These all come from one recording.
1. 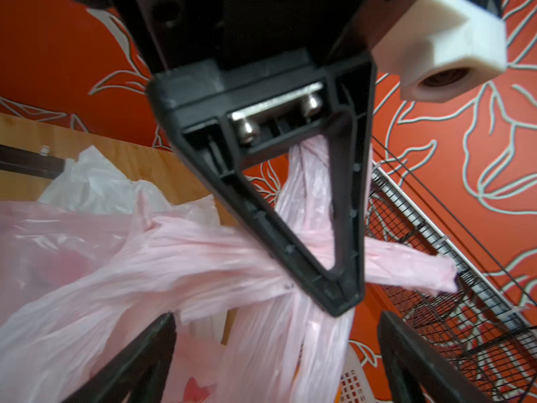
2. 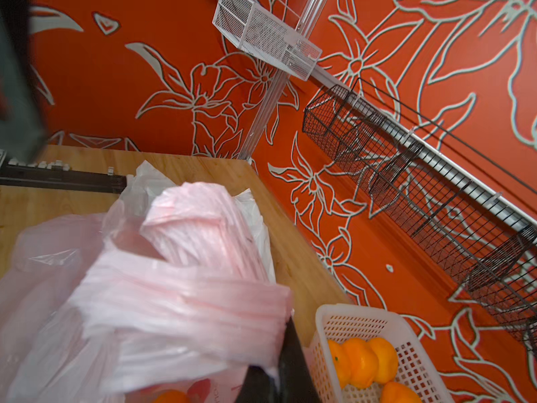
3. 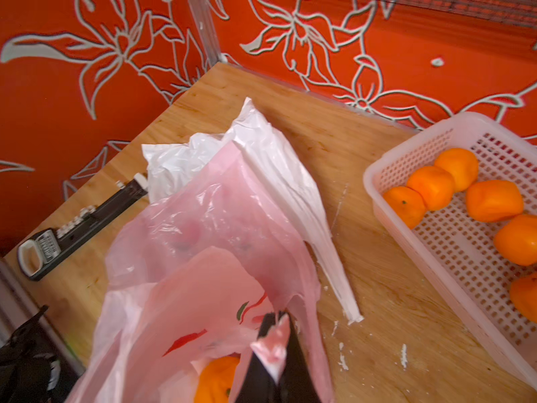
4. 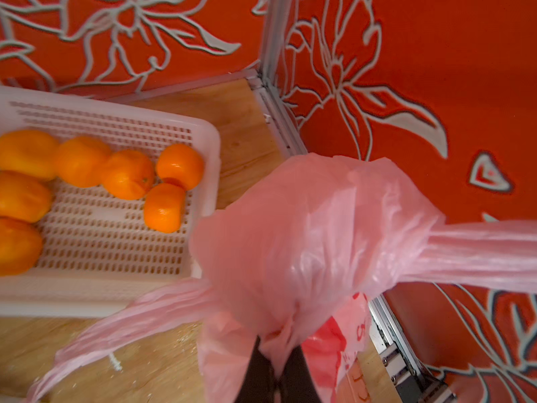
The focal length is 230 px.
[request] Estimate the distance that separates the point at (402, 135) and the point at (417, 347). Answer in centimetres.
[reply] 37.1
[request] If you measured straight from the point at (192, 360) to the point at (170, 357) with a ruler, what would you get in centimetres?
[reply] 3.2
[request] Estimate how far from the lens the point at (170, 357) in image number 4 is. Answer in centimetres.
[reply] 34.8
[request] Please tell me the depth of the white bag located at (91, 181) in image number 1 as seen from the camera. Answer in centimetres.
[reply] 45.1
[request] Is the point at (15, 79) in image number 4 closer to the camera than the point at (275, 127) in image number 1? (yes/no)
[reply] no
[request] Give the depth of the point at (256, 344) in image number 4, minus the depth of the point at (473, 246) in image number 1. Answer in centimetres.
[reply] -35.7
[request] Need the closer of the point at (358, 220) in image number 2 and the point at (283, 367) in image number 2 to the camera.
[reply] point at (283, 367) in image number 2
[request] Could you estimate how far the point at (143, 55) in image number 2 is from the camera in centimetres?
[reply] 54.2
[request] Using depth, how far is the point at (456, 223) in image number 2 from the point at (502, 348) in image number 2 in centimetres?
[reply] 24.2
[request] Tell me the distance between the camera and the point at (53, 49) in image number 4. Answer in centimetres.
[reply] 39.2
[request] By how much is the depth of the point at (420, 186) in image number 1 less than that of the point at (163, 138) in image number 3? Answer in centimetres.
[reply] 11.7
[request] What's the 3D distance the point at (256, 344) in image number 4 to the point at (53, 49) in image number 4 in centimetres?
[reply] 55.6
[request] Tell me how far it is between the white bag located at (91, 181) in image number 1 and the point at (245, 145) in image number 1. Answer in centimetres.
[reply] 50.6
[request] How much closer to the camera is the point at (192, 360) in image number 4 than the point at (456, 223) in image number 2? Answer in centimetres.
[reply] 11.6
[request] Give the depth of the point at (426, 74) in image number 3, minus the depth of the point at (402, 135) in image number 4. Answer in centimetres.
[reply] 15.6
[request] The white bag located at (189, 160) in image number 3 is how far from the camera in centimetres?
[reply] 46.9
